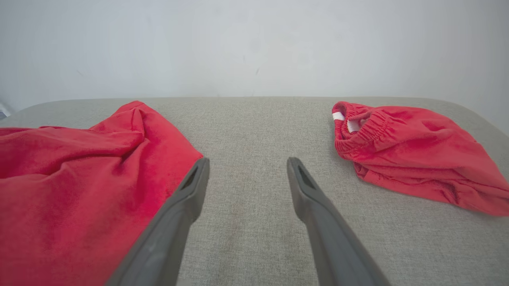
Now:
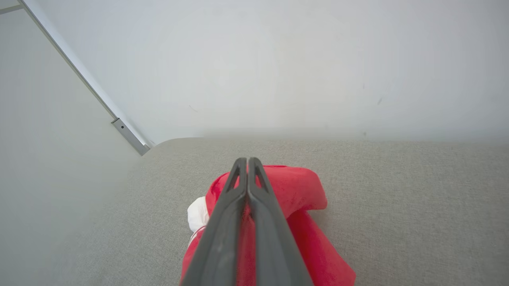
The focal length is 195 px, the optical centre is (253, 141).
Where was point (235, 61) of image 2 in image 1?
[129, 19]
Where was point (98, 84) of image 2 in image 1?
out of view
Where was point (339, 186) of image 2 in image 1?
[209, 115]
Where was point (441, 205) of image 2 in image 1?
[274, 119]
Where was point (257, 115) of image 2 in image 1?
[155, 81]
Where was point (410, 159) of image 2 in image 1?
[265, 100]
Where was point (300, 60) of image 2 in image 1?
[192, 26]
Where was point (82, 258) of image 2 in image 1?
out of view
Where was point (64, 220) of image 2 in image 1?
out of view
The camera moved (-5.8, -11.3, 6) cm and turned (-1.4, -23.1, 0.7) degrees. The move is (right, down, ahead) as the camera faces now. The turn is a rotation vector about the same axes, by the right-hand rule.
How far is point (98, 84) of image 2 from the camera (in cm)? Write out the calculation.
Same point in image 1: out of view, so can't triangulate
Depth by eye ≈ 84.1 cm
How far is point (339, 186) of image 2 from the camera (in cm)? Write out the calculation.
Same point in image 1: (209, 115)
Lens distortion: small
With the camera's turn undone = (209, 115) rotated by (1.4, 23.1, -0.7) degrees = (288, 110)
Shift in y = 110 - 186 = -76 px
Pixels from centre = 110 - 141 = -31 px
Depth = (focal length · move down - pixels from centre · move ahead) / shift = (195 · (-11.3) - (-31) · 6) / (-76) = (-2203.5 - (-186)) / (-76) = -2017.5 / (-76) = 26.5 cm
